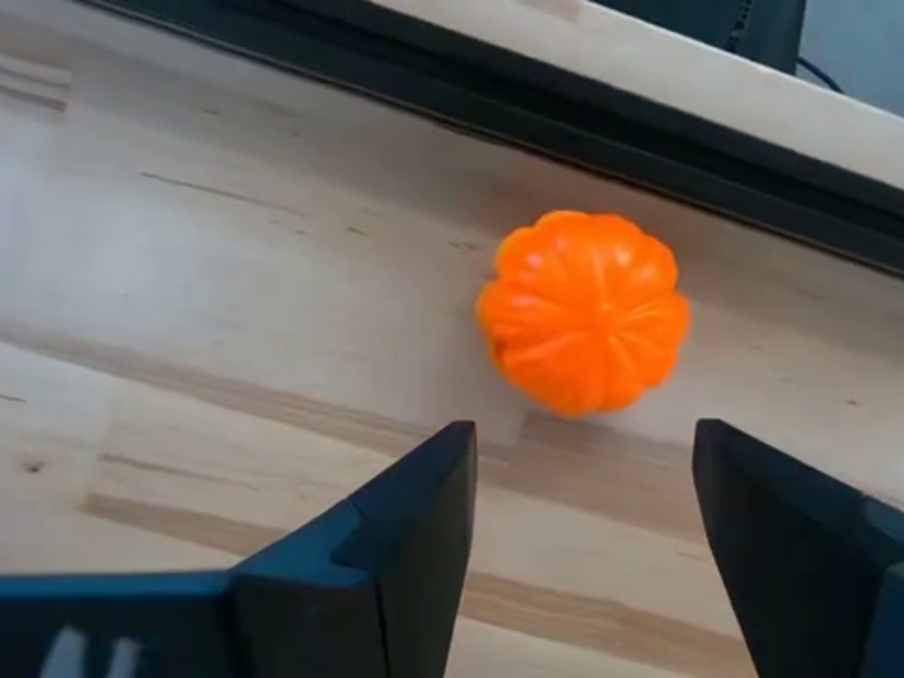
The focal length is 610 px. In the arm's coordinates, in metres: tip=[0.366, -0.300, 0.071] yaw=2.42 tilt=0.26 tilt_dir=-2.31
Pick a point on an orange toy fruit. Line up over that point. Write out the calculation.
Orange toy fruit: at (584, 311)
Where the gripper would land: (576, 401)
Error right in the image ≈ 0.002 m
Error up in the image ≈ 0.022 m
Image right, in the arm's axes = (cos(yaw), sin(yaw)) = (cos(2.42), sin(2.42)) = (-0.751, 0.661)
Image up, in the arm's axes = (-sin(yaw), cos(yaw)) = (-0.661, -0.751)
Move = error right * image right + error up * image up = 0.002 * (-0.751, 0.661) + 0.022 * (-0.661, -0.751) = (-0.016, -0.015) m
Target = tip + move = (0.366, -0.300) + (-0.016, -0.015) = (0.350, -0.315) m
Length of the move = sqrt((-0.016)^2 + (-0.015)^2) = 0.022 m
Lined up before the move (within 0.02 m)? 0.022 >= 0.02, so no
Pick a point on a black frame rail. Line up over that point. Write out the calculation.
Black frame rail: at (675, 140)
Where the gripper would land: (576, 401)
Error right in the image ≈ 0.029 m
Error up in the image ≈ 0.068 m
Image right, in the arm's axes = (cos(yaw), sin(yaw)) = (cos(2.42), sin(2.42)) = (-0.751, 0.661)
Image up, in the arm's axes = (-sin(yaw), cos(yaw)) = (-0.661, -0.751)
Move = error right * image right + error up * image up = 0.029 * (-0.751, 0.661) + 0.068 * (-0.661, -0.751) = (-0.067, -0.032) m
Target = tip + move = (0.366, -0.300) + (-0.067, -0.032) = (0.299, -0.332) m
Length of the move = sqrt((-0.067)^2 + (-0.032)^2) = 0.074 m
Lined up before the move (within 0.02 m)? 0.074 >= 0.02, so no
